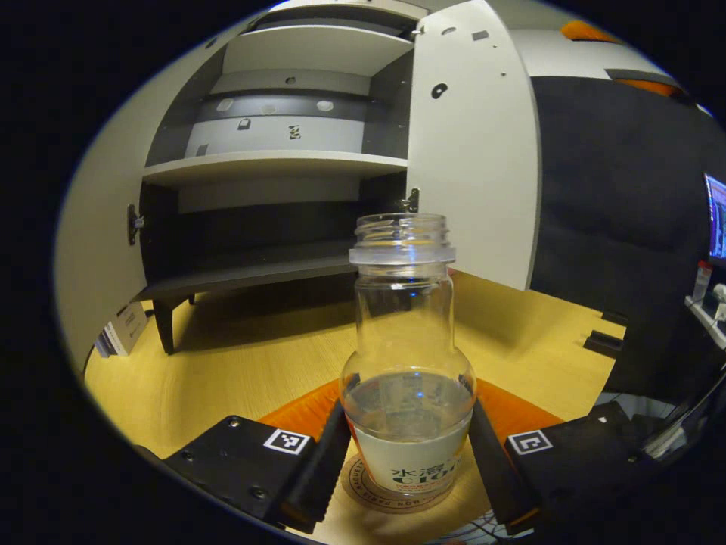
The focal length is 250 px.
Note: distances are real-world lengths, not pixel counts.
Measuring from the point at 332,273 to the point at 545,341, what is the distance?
14.67 inches

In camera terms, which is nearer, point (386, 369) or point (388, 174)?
point (386, 369)

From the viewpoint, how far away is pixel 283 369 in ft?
1.04

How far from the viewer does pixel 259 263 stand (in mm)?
416

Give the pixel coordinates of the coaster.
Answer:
[399,496]

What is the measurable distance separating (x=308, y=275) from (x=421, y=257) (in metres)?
0.31

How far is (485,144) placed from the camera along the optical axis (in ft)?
0.75

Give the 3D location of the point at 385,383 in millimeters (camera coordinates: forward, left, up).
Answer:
(86, -7, -50)

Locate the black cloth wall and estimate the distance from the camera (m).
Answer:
(607, 227), 0.609 m

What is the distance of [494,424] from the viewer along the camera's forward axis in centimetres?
7.5

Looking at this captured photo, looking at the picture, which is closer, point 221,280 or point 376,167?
point 221,280

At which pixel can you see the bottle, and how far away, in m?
(407, 363), 0.086 m

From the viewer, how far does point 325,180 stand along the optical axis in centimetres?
59.2

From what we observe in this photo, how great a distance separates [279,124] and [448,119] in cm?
44.2

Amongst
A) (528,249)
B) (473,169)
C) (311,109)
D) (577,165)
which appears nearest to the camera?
(528,249)

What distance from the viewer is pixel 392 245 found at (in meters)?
0.08

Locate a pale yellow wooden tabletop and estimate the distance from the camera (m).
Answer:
(229, 363), 0.320 m

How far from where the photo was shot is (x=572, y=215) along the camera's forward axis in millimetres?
766

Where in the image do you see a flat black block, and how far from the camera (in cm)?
(603,342), 22.0 cm

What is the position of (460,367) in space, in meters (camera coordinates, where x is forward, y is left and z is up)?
(0.091, -0.041, -0.047)

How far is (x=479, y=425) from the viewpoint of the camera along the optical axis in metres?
0.08

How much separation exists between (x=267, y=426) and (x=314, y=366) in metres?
0.26
